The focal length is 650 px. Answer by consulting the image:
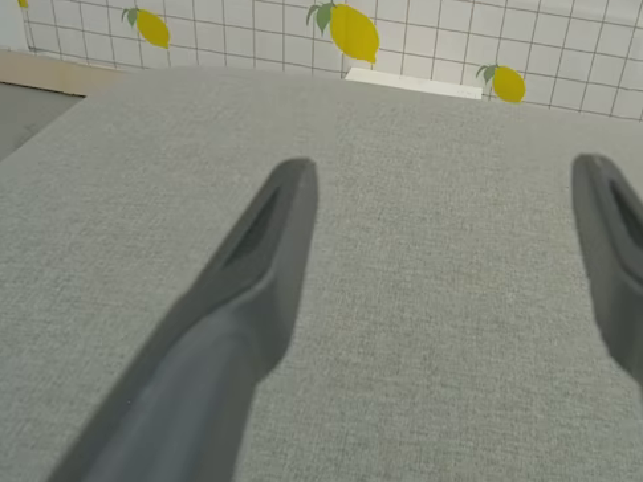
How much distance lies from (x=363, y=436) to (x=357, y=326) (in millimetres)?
52

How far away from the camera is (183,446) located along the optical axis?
7.0cm

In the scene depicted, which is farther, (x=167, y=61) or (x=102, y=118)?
(x=167, y=61)

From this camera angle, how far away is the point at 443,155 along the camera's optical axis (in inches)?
15.91

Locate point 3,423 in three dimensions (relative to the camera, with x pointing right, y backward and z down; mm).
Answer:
(-117, -272, 66)

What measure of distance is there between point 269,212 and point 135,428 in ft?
0.122

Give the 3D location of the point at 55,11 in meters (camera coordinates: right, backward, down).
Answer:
(-0.432, -1.073, -0.376)

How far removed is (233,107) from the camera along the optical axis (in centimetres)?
46.1

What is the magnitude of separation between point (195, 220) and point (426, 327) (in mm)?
137

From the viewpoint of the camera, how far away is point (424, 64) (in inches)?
38.19

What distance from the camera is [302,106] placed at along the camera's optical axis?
18.09 inches

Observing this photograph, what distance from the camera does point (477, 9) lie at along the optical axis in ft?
2.937

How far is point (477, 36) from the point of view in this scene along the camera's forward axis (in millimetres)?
919

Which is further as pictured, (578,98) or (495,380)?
(578,98)

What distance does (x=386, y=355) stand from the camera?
284 mm

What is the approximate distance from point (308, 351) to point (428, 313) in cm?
5.7

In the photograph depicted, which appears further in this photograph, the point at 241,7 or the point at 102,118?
the point at 241,7

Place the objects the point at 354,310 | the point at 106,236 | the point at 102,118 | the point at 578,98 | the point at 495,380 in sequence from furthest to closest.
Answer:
the point at 578,98
the point at 102,118
the point at 106,236
the point at 354,310
the point at 495,380

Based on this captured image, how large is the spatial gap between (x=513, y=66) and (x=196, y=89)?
61.3 cm

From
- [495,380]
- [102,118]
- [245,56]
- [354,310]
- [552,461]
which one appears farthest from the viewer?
[245,56]

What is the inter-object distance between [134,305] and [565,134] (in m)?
0.301

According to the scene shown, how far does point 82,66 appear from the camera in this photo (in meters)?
1.126

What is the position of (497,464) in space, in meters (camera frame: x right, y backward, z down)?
(0.066, -0.247, 0.082)
